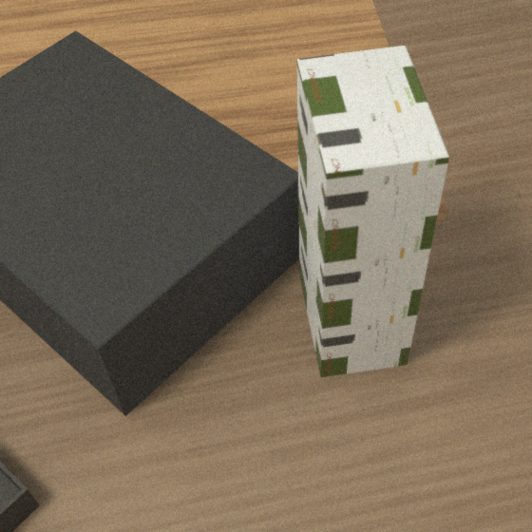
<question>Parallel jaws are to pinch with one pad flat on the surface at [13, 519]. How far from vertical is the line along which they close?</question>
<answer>90 degrees</answer>
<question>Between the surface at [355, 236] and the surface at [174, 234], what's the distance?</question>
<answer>109mm</answer>
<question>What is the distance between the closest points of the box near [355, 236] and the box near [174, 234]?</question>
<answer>9mm</answer>
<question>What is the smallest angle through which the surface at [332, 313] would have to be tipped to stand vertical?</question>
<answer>0 degrees</answer>
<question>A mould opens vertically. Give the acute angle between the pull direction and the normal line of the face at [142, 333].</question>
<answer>90 degrees</answer>
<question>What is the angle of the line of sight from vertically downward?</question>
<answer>37 degrees</answer>
